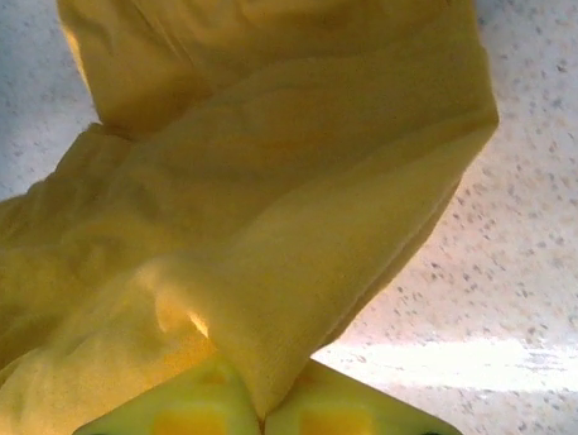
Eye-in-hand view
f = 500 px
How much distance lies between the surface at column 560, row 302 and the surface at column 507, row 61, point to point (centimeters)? 10.2cm
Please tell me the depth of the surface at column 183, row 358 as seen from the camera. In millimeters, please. 105mm
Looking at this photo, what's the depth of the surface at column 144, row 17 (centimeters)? 26.5cm
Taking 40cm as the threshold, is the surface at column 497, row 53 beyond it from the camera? no
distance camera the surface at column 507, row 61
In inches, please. 8.0in
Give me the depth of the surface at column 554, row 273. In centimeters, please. 21.1cm
